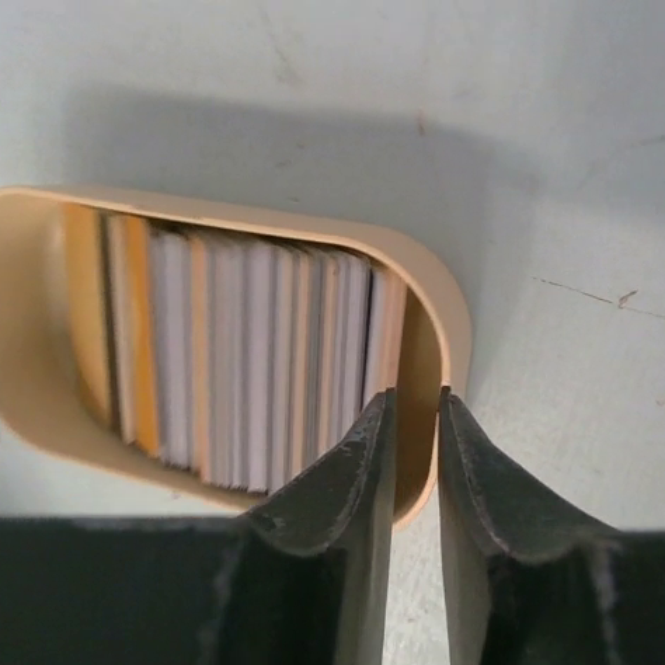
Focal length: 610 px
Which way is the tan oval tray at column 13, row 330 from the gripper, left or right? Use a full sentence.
In this image, the tan oval tray at column 13, row 330 sits on the gripper's left.
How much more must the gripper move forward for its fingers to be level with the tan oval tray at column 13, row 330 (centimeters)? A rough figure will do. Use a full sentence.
In the gripper's forward direction, the gap from the tips to the tan oval tray at column 13, row 330 measures 7 centimeters.
